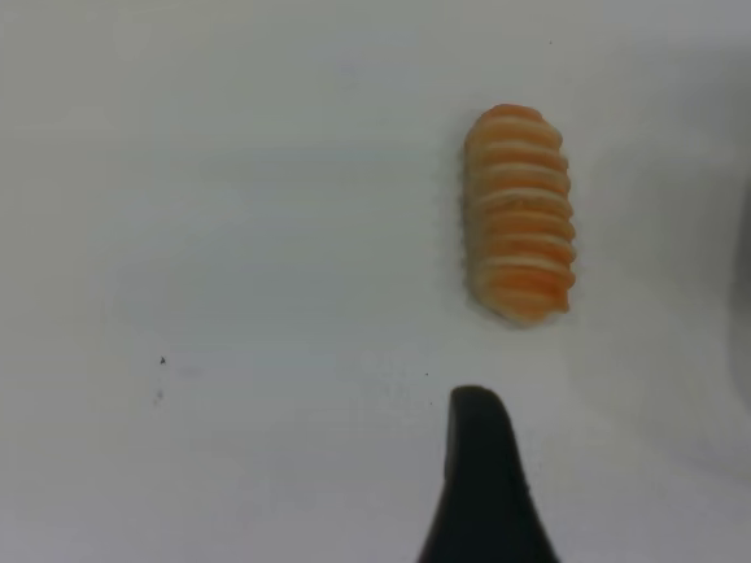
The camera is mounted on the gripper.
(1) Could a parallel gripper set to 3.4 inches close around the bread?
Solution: yes
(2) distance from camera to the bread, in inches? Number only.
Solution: 18.3
